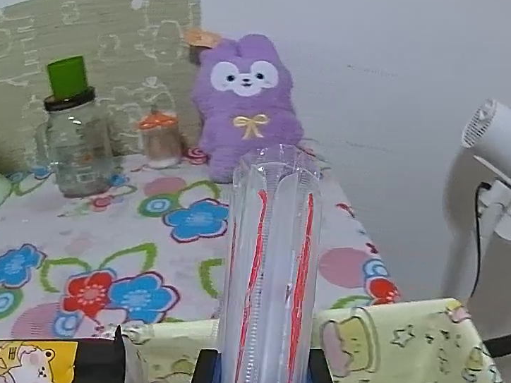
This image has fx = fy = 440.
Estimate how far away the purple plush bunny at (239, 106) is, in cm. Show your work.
True span ≈ 12.6 cm
Opposite edges: (201, 115), (291, 96)
Span in the image = √((291 − 201)² + (115 − 96)²) = 92 px
Depth = focal length × true span / span in the image = 440 × 12.6 / 92 = 60.3 cm
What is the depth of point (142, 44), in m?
0.59
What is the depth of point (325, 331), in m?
0.23
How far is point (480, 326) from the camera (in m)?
1.07
